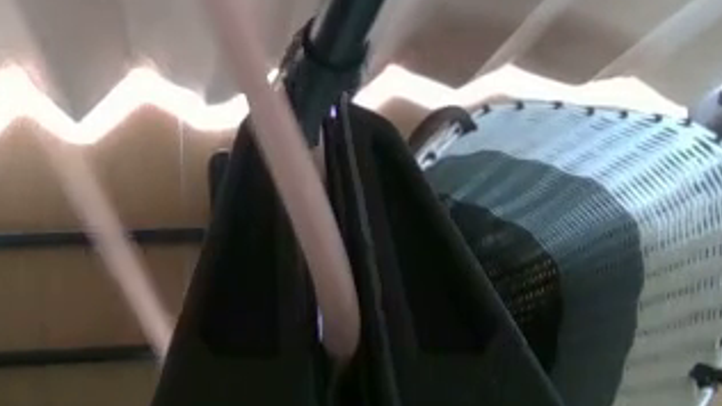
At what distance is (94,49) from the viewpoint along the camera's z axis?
2.778 ft

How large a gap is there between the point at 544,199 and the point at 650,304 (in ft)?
0.571

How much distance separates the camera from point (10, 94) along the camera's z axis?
94.5 cm

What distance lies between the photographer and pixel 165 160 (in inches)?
40.37

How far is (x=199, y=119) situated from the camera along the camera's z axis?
1047 millimetres

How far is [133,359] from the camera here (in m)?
0.972

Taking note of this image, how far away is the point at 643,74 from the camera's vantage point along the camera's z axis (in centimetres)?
111.9

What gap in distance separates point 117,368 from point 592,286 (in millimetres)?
603

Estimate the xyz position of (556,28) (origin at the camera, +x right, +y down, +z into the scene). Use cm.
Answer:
(25.4, -23.0, 100.8)

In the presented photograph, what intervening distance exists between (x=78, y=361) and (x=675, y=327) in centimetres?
69.9

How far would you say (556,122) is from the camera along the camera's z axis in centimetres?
74.9

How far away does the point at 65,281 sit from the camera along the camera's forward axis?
3.181 feet

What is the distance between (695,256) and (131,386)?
68.1cm

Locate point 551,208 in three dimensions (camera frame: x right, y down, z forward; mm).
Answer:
(224, 6, 931)

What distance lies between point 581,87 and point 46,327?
0.850m

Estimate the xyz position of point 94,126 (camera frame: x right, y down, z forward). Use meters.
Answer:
(-0.374, -0.106, 1.009)

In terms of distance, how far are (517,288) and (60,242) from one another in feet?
2.010

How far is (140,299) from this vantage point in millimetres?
988

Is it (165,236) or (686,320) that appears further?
(165,236)
